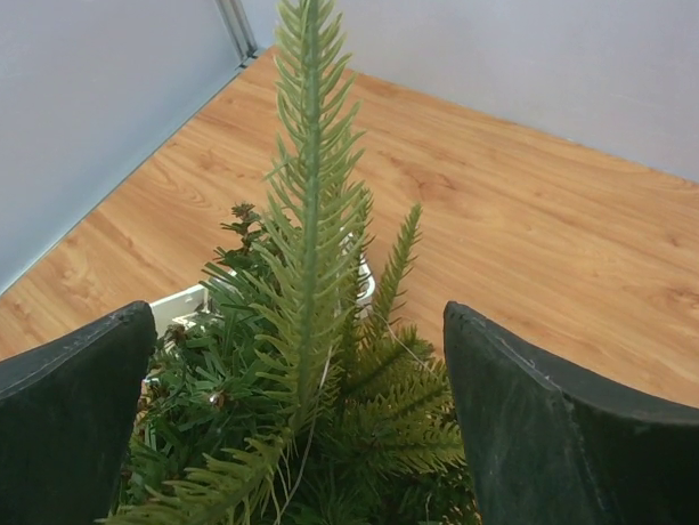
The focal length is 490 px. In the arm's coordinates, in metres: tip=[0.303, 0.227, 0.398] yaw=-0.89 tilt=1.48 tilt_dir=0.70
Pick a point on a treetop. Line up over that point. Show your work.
Treetop: pixel (310, 155)
Where the gripper would land: (397, 501)
Gap right in the image ≈ 0.018 m, after correcting for the viewing angle (in raw pixels, the point is left of the landing spot)
Gap up in the image ≈ 0.008 m
Image right, in the arm's axes = (cos(yaw), sin(yaw)) = (cos(-0.89), sin(-0.89)) = (0.629, -0.777)
Image up, in the arm's axes = (-sin(yaw), cos(yaw)) = (0.777, 0.629)
Move = gap right * image right + gap up * image up = 0.018 * (0.629, -0.777) + 0.008 * (0.777, 0.629) = (0.018, -0.009) m
Goal = tip + move = (0.303, 0.227) + (0.018, -0.009) = (0.321, 0.218) m
Distance to move = sqrt(0.018^2 + (-0.009)^2) = 0.02012 m
Lined up before moving (within 0.02 m)? 0.02012 >= 0.02, so no
